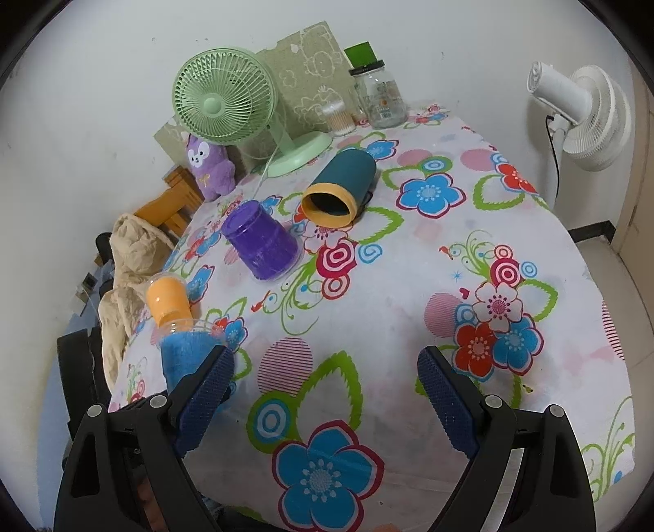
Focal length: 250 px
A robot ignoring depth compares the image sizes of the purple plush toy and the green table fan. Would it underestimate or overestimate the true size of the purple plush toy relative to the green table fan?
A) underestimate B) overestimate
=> A
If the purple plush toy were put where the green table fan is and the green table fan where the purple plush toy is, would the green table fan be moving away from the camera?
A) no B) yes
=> B
